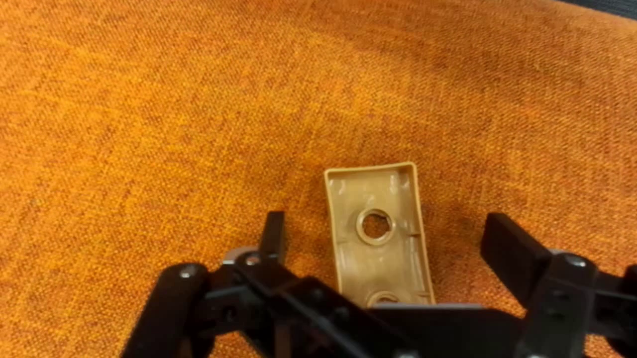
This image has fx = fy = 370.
1. What distance separates point (58,48) from the camera?
183 mm
2. In three-dimensional space, how far apart are point (70,104) and point (58,48)?
32 mm
3. does point (243,243) exceed 70 mm in distance from the camera
yes
4. Give an estimate of the distance between point (265,254) and point (473,135).
120 mm
5. What distance separates point (70,104) from the camera?
176 mm
6. How far is point (370,243) from where the picture was taken?
158 mm
7. the depth at point (288,246)?
162 mm
8. Need depth of point (265,254) from the camera.
120 mm
